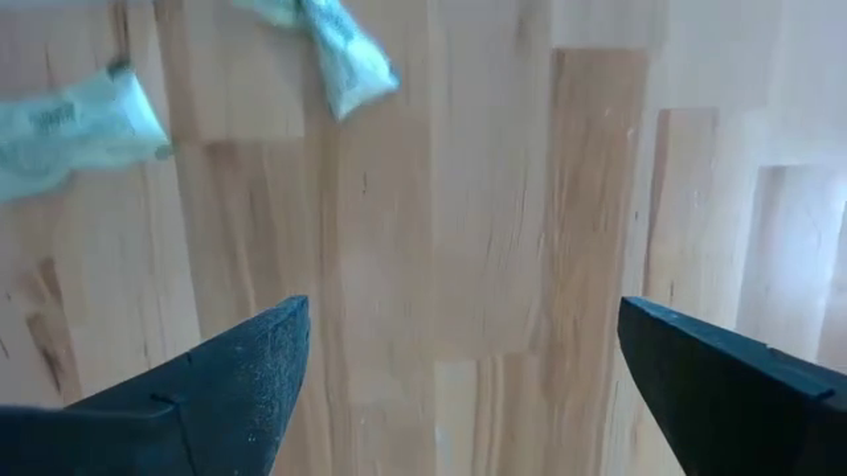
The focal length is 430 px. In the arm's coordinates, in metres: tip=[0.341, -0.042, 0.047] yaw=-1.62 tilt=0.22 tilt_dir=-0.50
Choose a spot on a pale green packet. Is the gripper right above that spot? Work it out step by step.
Pale green packet: pixel (84, 127)
Going straight down, the gripper lands at: (442, 263)
Gap right in the picture ≈ -0.118 m
Gap up in the picture ≈ 0.049 m
Picture right, in the arm's axes = (cos(yaw), sin(yaw)) = (cos(-1.62), sin(-1.62)) = (-0.049, -0.999)
Picture up, in the arm's axes = (-sin(yaw), cos(yaw)) = (0.999, -0.049)
Move = gap right × picture right + gap up × picture up = -0.118 × (-0.049, -0.999) + 0.049 × (0.999, -0.049) = (0.055, 0.115) m
Target = tip + move = (0.341, -0.042) + (0.055, 0.115) = (0.396, 0.073) m
Length of the move = √(0.055² + 0.115²) = 0.127 m
Lined up (within 0.02 m)? 0.127 ≥ 0.02, so no
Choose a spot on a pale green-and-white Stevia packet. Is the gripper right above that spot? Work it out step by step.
Pale green-and-white Stevia packet: pixel (360, 77)
Going straight down, the gripper lands at: (442, 263)
Gap right in the picture ≈ -0.028 m
Gap up in the picture ≈ 0.066 m
Picture right, in the arm's axes = (cos(yaw), sin(yaw)) = (cos(-1.62), sin(-1.62)) = (-0.049, -0.999)
Picture up, in the arm's axes = (-sin(yaw), cos(yaw)) = (0.999, -0.049)
Move = gap right × picture right + gap up × picture up = -0.028 × (-0.049, -0.999) + 0.066 × (0.999, -0.049) = (0.067, 0.025) m
Target = tip + move = (0.341, -0.042) + (0.067, 0.025) = (0.408, -0.017) m
Length of the move = √(0.067² + 0.025²) = 0.072 m
Lined up (within 0.02 m)? 0.072 ≥ 0.02, so no
